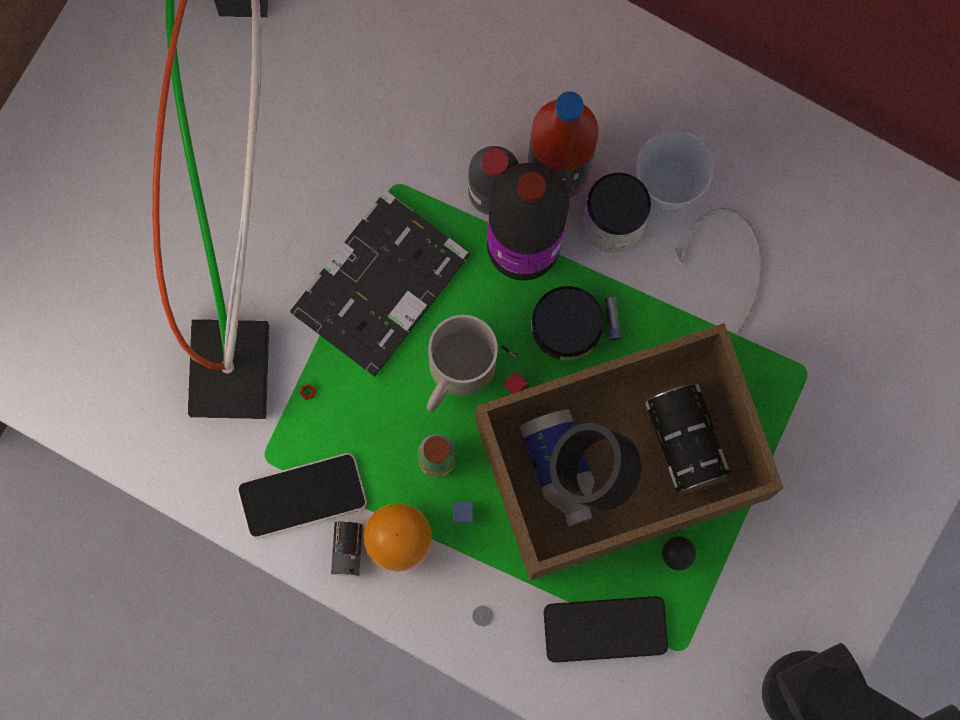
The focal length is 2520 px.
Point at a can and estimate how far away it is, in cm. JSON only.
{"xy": [687, 438], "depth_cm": 291.0}
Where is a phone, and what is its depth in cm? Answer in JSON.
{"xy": [301, 495], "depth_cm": 295.5}
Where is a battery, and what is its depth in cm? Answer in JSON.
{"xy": [612, 318], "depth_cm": 298.7}
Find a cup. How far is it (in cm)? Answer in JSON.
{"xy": [674, 168], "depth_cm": 302.7}
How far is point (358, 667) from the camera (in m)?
3.86
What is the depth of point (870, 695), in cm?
254.3
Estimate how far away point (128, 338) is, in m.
2.99
